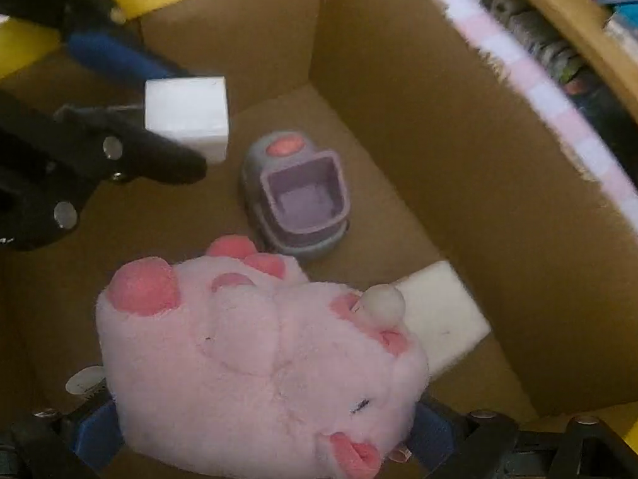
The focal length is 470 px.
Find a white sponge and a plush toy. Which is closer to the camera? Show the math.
White sponge: at (188, 111), depth ≈ 15.3 cm
Plush toy: at (248, 370), depth ≈ 11.6 cm
Compare the depths: 11.6 < 15.3
Answer: plush toy
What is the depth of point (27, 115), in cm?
10.1
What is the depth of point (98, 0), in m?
0.126
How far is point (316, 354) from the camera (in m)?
0.115
